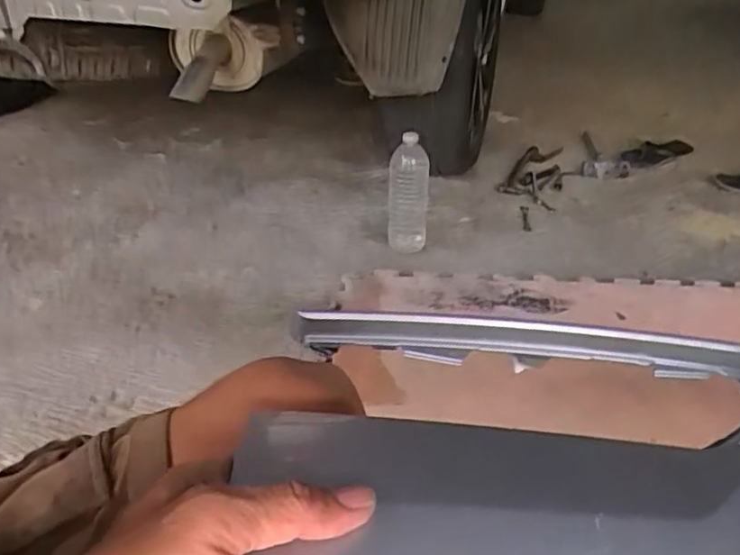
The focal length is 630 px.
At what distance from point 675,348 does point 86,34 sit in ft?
4.603

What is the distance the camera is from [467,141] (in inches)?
64.79

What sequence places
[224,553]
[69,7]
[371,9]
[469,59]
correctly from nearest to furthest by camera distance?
[224,553]
[69,7]
[371,9]
[469,59]

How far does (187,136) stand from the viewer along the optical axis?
1.976 metres

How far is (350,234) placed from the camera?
1440mm

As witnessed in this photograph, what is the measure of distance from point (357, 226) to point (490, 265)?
1.097 ft

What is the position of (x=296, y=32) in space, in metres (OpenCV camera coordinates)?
(-0.140, -0.465, 1.208)

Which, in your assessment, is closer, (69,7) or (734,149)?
(69,7)

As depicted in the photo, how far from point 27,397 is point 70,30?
79.1 cm

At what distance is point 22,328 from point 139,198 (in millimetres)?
481

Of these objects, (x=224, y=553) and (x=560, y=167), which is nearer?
(x=224, y=553)

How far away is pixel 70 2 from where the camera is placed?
1.027 metres

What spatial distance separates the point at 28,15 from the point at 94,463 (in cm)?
98.8

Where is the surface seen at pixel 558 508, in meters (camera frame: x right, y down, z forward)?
(0.081, 0.099, 0.267)

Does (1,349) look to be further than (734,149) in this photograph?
No

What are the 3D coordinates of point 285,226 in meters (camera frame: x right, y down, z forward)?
(-0.198, -0.120, 1.496)

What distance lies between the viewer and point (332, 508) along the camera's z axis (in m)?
0.242

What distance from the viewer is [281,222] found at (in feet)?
4.945

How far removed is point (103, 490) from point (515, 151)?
5.643ft

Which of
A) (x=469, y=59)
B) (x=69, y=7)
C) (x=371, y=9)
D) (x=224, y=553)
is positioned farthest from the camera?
(x=469, y=59)

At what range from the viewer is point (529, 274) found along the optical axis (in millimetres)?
1271

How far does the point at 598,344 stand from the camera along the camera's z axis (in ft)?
1.399

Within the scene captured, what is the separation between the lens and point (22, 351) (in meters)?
1.064
